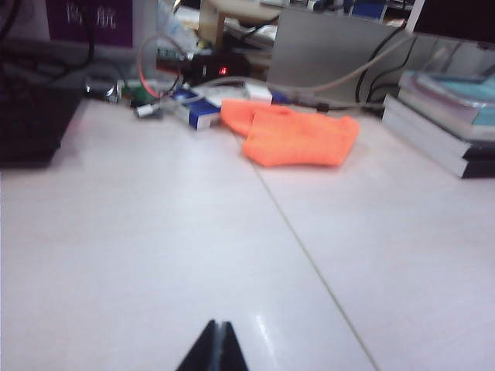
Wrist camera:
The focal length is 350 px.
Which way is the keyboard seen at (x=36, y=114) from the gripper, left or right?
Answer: I'd say left.
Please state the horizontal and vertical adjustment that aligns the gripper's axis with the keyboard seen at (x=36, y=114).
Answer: Go 229 millimeters left and 37 millimeters down.
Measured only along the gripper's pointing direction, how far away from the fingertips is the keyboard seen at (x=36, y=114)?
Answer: I'd say 305 millimeters.
